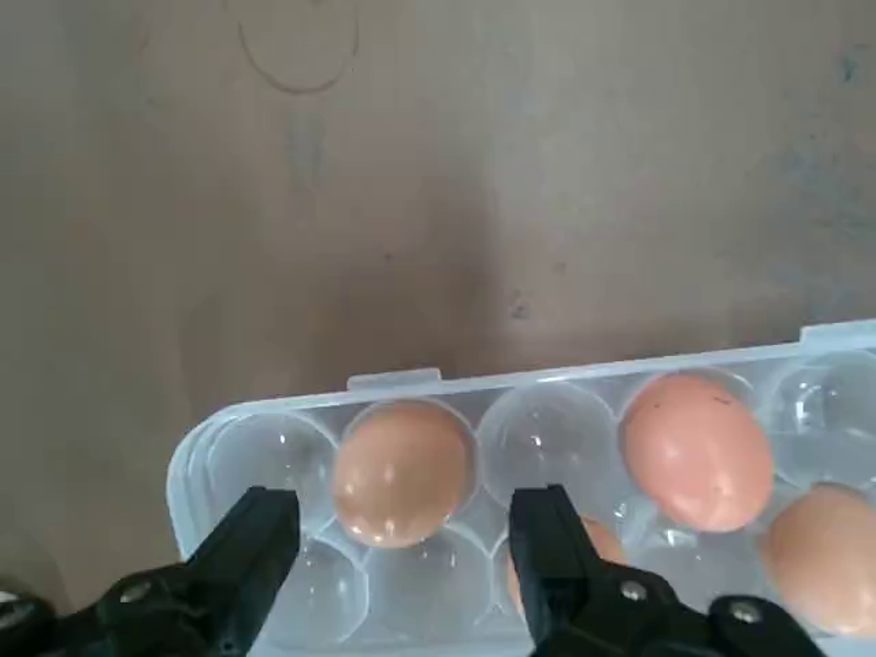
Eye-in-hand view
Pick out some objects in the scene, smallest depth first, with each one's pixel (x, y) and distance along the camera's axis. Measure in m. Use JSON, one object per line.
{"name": "brown egg", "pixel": [405, 468], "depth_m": 0.157}
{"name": "brown egg", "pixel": [689, 444], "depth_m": 0.158}
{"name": "brown egg", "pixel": [819, 553], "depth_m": 0.168}
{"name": "clear plastic egg carton", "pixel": [815, 396], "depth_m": 0.184}

